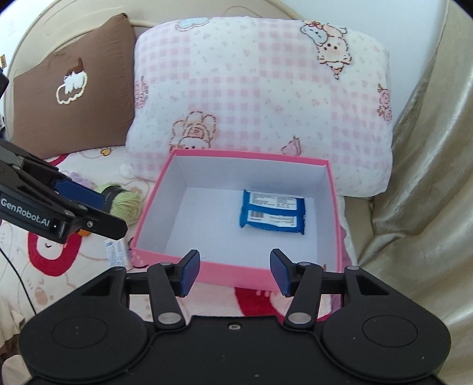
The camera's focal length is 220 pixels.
Q1. In the camera's frame, what displacement brings the pink checked pillow at (x=289, y=87) to where the blue wipes pack at (x=266, y=211) is? Give left/right, up/down and forward/back. Report lengths in inches. Use signs: + is right and down and forward.
A1. (-1.9, 9.4, 1.1)

Q2. Toward the blue wipes pack: must the pink box at (x=192, y=207) shift left or right in the frame?
A2. right

Q3. can you tell me if the pink checked pillow at (x=289, y=87) is down or up from the pink box at (x=192, y=207) in the picture?
A3. up

